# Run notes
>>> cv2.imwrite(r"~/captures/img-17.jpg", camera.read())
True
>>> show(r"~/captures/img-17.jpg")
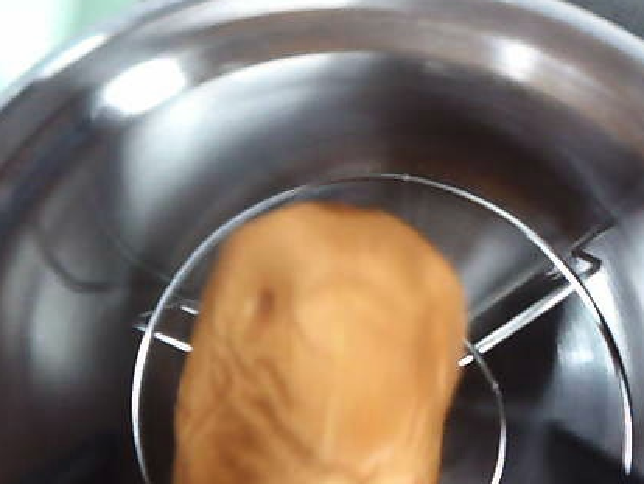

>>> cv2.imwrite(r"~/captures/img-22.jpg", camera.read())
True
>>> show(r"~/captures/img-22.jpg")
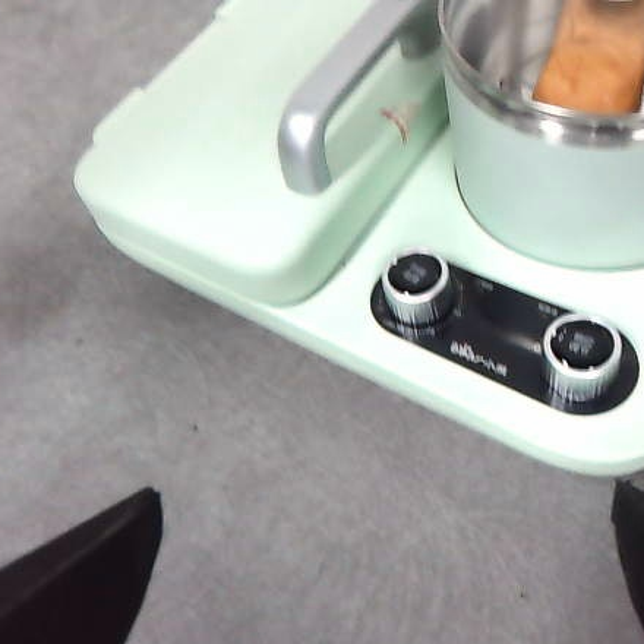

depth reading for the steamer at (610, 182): 27.4 cm
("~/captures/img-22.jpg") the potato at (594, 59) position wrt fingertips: right: 9.1 cm, up: 8.6 cm, forward: 21.2 cm
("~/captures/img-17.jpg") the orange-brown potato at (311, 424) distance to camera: 10.7 cm
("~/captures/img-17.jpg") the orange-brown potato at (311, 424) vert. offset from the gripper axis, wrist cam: up: 1.4 cm
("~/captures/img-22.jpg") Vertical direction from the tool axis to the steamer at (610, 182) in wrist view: up
